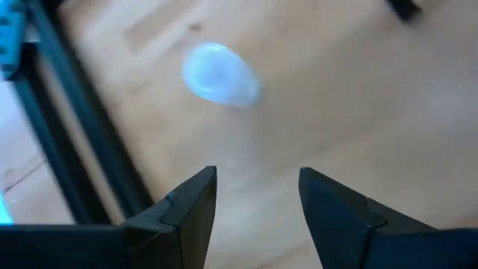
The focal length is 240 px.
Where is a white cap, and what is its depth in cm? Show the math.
Pixel: (220, 72)
Edges: (213, 101), (230, 50)
Size in the image = √((230 - 213)² + (101 - 50)²) = 54 px
Actual size ≈ 4.5 cm
Depth = focal length × actual size / size in the image = 240 × 4.5 / 54 = 20.0 cm
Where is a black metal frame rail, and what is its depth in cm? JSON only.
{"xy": [102, 138], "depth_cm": 22.3}
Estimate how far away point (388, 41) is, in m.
0.167
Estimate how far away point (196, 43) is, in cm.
20.9
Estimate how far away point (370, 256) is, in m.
0.061
